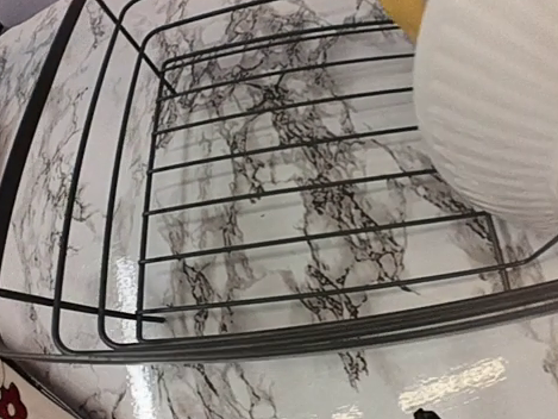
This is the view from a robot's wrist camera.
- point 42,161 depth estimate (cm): 32.1
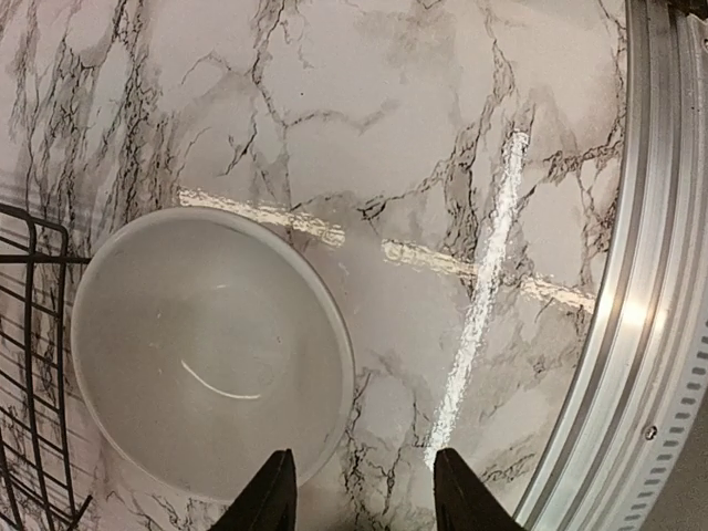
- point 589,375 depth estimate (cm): 17.7
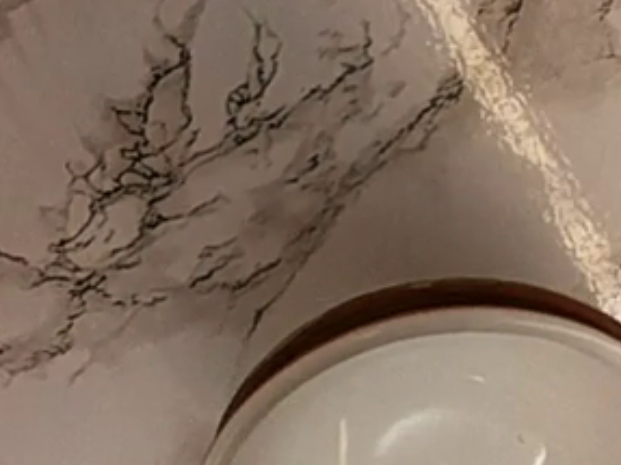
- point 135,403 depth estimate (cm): 23.7
